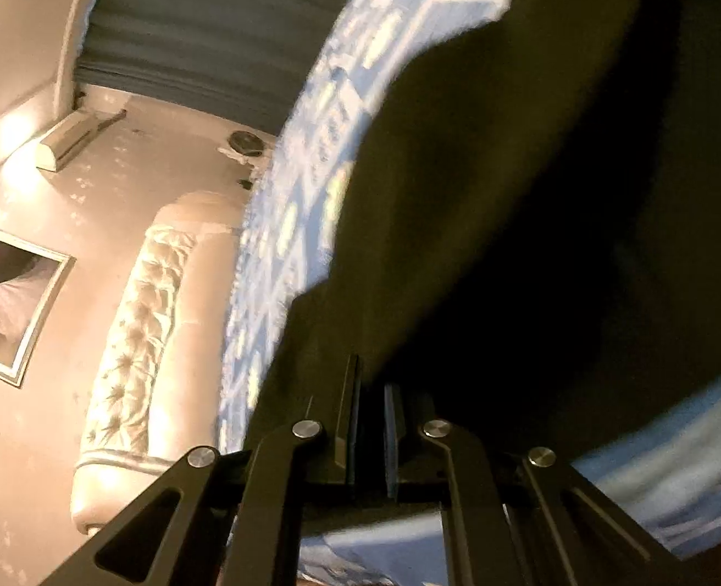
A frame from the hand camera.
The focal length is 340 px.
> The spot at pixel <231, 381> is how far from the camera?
About 2.6ft
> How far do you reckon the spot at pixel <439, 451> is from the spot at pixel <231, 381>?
About 2.6ft
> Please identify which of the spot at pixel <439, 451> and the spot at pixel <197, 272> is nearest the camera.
The spot at pixel <439, 451>
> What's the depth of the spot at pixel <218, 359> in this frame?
About 4.3ft
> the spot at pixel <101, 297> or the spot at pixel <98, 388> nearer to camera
The spot at pixel <98, 388>
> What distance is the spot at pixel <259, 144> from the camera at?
About 9.0ft
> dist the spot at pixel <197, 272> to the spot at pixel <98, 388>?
About 2.5ft
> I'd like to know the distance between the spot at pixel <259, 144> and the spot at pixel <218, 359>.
About 7.2ft
